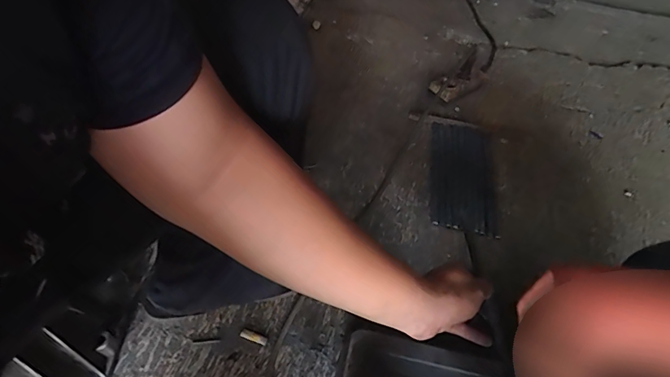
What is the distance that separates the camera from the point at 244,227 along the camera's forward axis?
1.055 feet

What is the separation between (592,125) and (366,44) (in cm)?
59.0

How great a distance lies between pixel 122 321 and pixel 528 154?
2.629 ft

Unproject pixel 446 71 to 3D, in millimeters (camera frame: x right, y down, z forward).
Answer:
(277, -290, 1026)

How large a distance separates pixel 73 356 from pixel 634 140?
3.627ft

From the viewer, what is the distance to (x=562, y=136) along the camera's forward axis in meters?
0.914

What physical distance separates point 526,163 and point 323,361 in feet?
1.852

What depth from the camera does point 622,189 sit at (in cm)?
82.8

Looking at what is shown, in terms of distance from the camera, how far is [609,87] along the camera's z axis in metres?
1.018

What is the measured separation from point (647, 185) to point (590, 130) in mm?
162

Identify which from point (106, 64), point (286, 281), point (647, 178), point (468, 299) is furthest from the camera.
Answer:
point (647, 178)

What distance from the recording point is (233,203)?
313 millimetres

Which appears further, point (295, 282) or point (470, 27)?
point (470, 27)

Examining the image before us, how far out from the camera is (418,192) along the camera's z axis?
31.64 inches

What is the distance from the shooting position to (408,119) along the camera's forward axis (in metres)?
0.931

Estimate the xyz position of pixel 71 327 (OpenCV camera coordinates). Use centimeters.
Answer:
(-33.2, 17.5, 51.9)

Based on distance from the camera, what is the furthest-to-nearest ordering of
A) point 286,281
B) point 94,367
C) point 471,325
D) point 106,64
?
1. point 94,367
2. point 471,325
3. point 286,281
4. point 106,64

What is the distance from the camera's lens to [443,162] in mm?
855

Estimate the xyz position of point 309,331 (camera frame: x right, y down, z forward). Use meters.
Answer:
(-0.038, 0.218, 0.629)

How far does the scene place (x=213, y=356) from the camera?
601 millimetres

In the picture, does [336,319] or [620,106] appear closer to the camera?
[336,319]

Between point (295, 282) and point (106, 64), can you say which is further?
point (295, 282)

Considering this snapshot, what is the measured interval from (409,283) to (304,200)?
0.445ft
